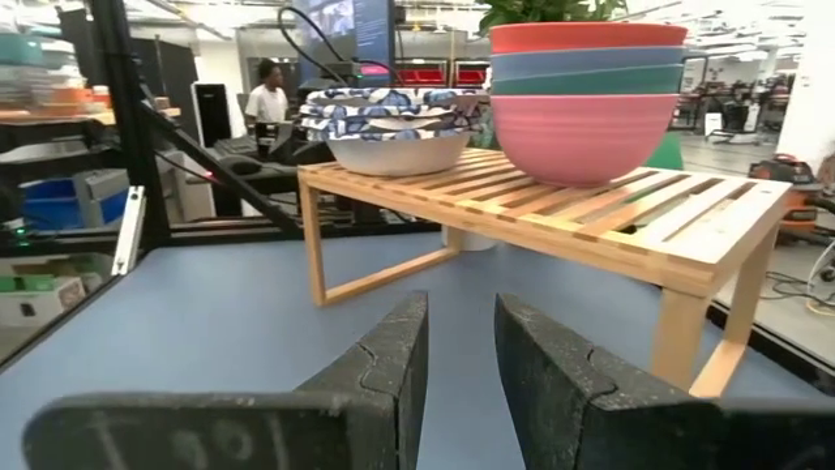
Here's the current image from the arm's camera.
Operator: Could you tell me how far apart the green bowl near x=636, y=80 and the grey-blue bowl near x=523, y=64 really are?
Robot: Estimated: 0.078m.
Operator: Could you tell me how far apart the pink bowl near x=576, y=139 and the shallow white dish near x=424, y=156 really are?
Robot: Estimated: 0.137m.
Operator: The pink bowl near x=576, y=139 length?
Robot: Around 0.121m long.
